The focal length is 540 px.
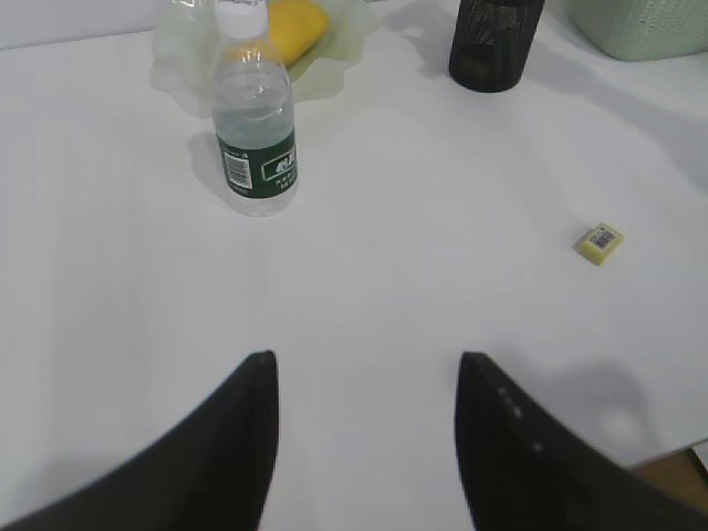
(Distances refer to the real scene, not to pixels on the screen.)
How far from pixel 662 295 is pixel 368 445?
0.824 feet

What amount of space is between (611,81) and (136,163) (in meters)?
0.486

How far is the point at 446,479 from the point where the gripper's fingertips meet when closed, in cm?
23.9

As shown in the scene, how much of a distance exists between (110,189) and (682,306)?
0.464m

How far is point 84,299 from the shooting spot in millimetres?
396

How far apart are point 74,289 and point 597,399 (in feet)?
1.227

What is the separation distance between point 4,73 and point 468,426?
0.623 metres

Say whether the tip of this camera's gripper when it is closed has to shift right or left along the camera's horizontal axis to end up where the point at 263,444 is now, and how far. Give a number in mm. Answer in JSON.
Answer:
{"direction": "left", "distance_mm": 20}

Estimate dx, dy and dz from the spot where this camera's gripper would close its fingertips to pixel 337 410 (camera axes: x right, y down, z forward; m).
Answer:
(-0.013, 0.072, 0.231)

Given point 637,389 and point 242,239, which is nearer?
point 637,389

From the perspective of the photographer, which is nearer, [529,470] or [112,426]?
[529,470]

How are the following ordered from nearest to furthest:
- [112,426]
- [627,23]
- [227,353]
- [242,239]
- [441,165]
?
[112,426] → [227,353] → [242,239] → [441,165] → [627,23]

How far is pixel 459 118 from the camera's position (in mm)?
537

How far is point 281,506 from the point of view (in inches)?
12.42

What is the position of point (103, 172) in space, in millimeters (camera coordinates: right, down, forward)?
(-218, -63, 476)

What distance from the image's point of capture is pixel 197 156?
49.3 cm

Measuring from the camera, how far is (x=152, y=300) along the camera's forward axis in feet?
1.304

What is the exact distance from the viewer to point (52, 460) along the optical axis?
32.6cm

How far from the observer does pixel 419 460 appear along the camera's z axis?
0.334 m

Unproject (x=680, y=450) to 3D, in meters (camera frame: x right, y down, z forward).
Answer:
(0.205, 0.130, 0.345)

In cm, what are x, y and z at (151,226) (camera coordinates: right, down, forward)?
(-16.4, -1.5, 44.0)

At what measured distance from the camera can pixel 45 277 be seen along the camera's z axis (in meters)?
0.407

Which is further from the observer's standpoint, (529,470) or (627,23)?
(627,23)

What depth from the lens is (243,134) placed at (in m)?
0.385

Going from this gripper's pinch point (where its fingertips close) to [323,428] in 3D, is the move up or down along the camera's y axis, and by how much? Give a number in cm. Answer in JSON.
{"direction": "down", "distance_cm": 8.0}

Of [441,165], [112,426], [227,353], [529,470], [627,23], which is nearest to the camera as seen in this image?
[529,470]

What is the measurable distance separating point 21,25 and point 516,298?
56.6cm
